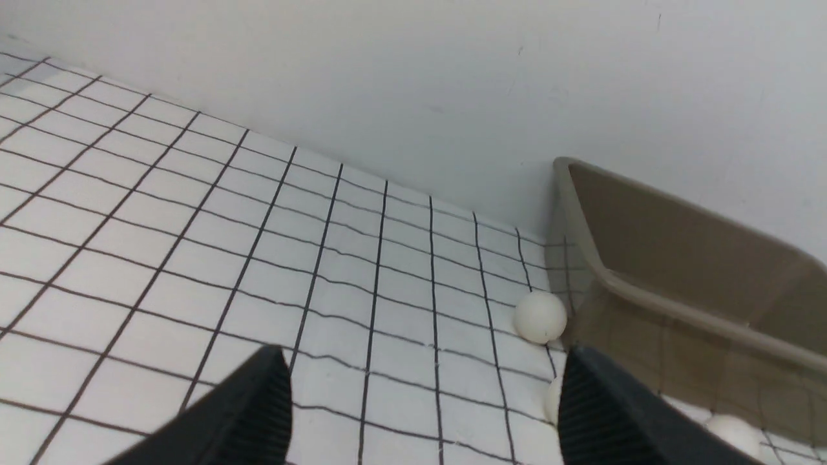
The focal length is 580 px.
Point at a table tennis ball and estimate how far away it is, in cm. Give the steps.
Position in the image: (541, 318)
Edge pixels: (535, 343), (546, 291)
Apparent span = sqrt((546 - 535)**2 + (343 - 291)**2) = 53 px
True span ~ 4.0 cm
Distance from the camera = focal length * true span / apparent span = 580 * 4.0 / 53 = 43.8 cm
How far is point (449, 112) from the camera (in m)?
0.57
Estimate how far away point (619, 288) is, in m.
0.39
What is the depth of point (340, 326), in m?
0.40
